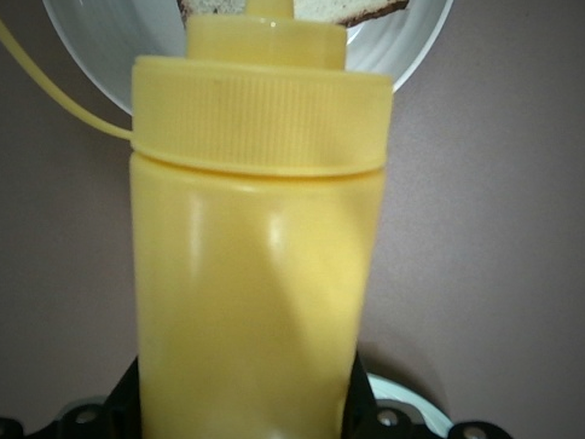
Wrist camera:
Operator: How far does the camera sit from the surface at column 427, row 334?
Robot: about 284mm
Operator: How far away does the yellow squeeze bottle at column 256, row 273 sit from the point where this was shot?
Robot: about 87mm
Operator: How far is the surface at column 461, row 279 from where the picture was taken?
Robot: about 276mm
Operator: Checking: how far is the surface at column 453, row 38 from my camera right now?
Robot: about 241mm
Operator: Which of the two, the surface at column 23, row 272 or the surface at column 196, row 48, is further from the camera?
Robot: the surface at column 23, row 272
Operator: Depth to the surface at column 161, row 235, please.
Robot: about 89mm
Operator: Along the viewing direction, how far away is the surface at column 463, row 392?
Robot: about 295mm
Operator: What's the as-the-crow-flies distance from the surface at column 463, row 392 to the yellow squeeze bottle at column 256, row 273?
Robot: about 255mm
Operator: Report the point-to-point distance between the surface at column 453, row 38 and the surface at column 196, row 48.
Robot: about 195mm
